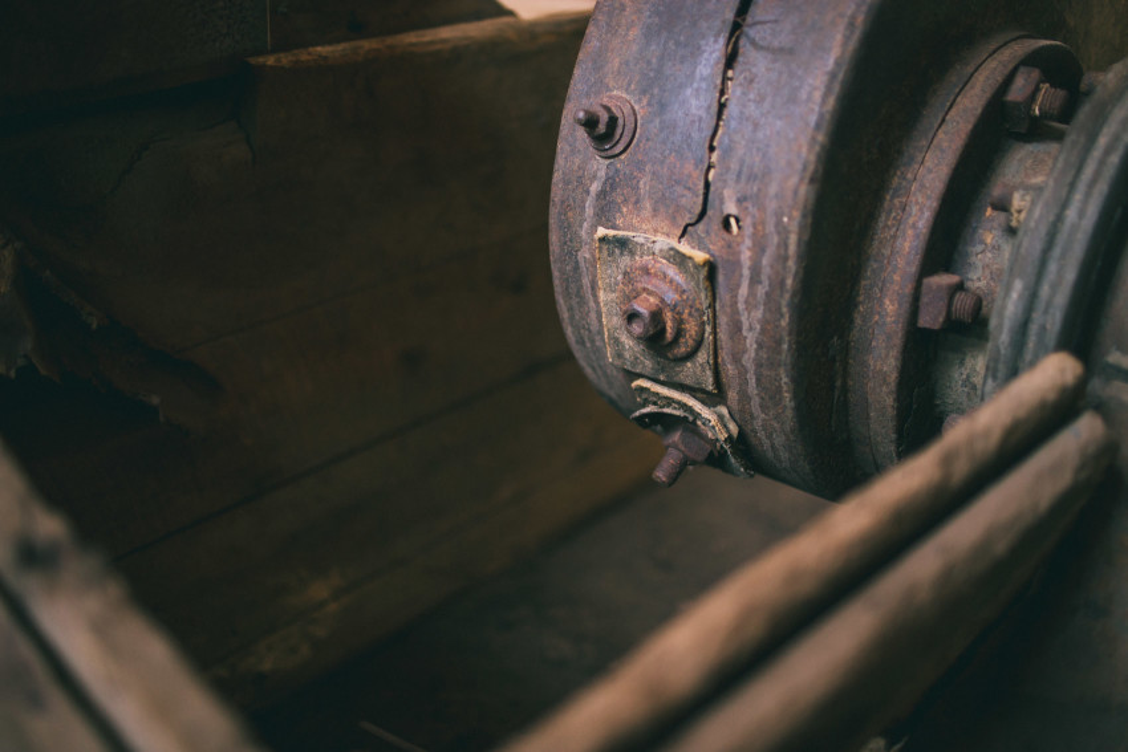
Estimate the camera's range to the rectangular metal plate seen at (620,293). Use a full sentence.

Seen from the camera, the rectangular metal plate seen at (620,293) lies at a depth of 23.0 in.

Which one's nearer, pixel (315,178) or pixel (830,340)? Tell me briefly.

Depth-wise, of pixel (315,178) and pixel (830,340), the nearer is pixel (830,340).

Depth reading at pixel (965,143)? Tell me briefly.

In camera coordinates, pixel (965,143) has a depth of 21.6 in.

